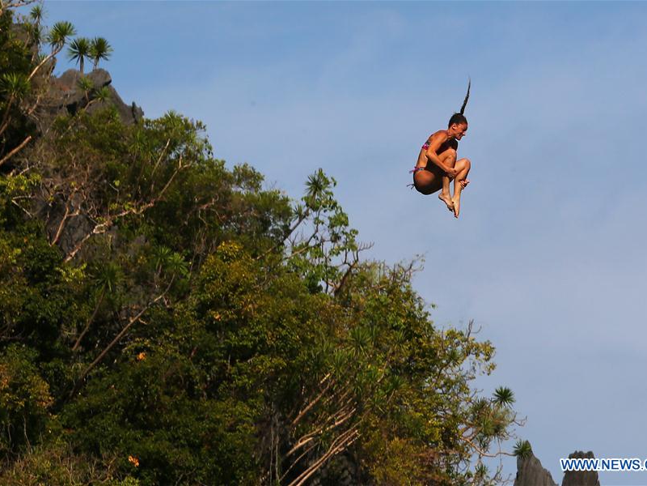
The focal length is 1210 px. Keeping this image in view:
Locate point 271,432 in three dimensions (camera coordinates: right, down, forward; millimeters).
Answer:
(-1431, 5201, 33219)

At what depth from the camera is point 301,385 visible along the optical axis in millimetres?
33531

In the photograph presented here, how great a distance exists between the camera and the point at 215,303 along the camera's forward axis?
31656 millimetres

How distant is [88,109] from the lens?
49.7 meters

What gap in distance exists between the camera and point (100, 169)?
35.8 meters

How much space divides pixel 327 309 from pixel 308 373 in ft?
8.99

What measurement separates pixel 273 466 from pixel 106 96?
18109 mm

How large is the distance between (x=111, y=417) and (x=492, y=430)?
599 inches

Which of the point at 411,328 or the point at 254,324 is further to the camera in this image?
the point at 411,328

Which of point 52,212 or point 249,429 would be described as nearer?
point 249,429

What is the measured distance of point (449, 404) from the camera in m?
39.9

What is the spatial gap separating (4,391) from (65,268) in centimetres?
419

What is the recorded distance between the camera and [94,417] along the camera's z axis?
2972 centimetres

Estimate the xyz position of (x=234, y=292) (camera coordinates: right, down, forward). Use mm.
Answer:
(-2301, 1271, 31469)

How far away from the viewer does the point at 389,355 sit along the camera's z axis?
1448 inches

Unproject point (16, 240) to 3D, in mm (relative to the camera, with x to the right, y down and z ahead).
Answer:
(-7748, -51, 30578)

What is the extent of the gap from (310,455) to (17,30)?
18.7 m

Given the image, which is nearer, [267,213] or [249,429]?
[249,429]

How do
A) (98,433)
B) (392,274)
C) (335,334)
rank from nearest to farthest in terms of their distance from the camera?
(98,433) < (335,334) < (392,274)

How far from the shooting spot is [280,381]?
32.1m

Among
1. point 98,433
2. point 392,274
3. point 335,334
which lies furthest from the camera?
point 392,274

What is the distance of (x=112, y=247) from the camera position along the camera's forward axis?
113 ft

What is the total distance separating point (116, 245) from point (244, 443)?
26.6 ft
